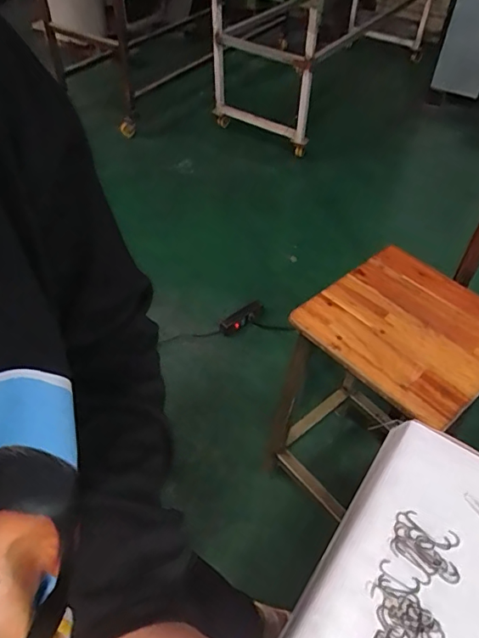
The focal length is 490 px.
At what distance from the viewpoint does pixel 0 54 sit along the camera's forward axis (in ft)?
0.73

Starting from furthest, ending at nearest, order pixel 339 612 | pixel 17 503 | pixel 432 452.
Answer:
pixel 432 452 > pixel 339 612 > pixel 17 503

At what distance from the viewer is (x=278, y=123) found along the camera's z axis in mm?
2157

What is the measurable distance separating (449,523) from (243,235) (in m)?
1.57

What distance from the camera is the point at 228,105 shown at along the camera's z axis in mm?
2299

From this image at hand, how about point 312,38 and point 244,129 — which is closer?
point 312,38

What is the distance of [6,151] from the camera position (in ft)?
0.80

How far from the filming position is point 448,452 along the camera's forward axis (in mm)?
485

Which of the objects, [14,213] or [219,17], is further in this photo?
[219,17]

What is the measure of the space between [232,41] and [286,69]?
265mm

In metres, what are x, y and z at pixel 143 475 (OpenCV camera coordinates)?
(-0.055, 0.090, 0.281)

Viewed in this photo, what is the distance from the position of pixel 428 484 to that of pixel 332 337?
0.35 meters

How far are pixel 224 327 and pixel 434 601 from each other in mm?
1176

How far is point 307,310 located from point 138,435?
22.53 inches

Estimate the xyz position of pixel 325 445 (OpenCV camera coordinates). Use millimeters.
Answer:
(234, 344, 1323)

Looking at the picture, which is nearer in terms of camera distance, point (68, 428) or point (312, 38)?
point (68, 428)

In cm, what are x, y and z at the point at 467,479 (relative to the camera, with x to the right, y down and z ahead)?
(21.8, 15.4, 46.6)

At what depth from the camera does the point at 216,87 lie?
2.30 m

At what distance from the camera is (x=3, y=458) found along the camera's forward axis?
221 millimetres

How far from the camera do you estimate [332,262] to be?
72.88 inches

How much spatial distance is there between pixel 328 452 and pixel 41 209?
118.1 cm

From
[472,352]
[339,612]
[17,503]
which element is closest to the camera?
[17,503]

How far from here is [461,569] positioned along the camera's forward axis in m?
0.41
